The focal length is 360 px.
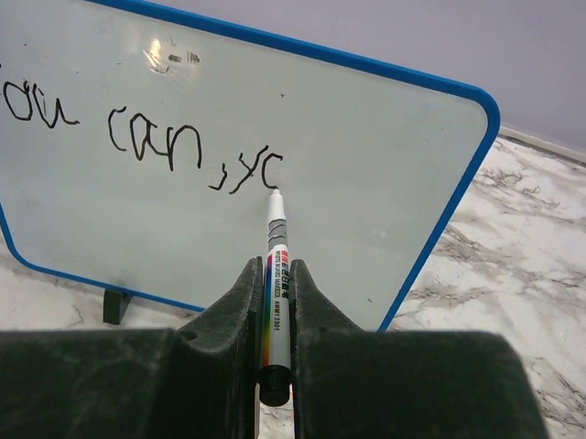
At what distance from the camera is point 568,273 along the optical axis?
39.6 cm

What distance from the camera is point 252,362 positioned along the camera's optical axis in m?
0.086

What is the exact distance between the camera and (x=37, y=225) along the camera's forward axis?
0.853ft

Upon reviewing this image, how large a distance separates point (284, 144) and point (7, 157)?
0.183 meters

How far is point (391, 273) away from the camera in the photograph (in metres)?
0.238

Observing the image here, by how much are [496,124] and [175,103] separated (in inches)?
6.59

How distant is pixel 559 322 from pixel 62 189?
45.6 centimetres

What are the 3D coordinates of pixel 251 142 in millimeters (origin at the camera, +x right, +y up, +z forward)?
(-25, 45, 200)

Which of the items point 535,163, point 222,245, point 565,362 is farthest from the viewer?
point 535,163

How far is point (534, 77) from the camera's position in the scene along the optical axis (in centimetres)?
50.1

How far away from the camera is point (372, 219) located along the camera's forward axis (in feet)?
0.712

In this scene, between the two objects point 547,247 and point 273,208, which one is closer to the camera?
point 273,208

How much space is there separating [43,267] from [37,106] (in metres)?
0.140

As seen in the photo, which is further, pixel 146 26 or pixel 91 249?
pixel 91 249

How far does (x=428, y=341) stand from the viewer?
34mm

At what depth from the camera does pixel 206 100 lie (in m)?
0.190

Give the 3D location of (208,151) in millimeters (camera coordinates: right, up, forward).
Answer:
(-51, 41, 207)

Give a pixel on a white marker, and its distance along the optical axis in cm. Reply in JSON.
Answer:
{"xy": [276, 230], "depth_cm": 16.8}

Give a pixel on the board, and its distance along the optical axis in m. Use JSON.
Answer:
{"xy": [385, 183], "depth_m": 0.203}
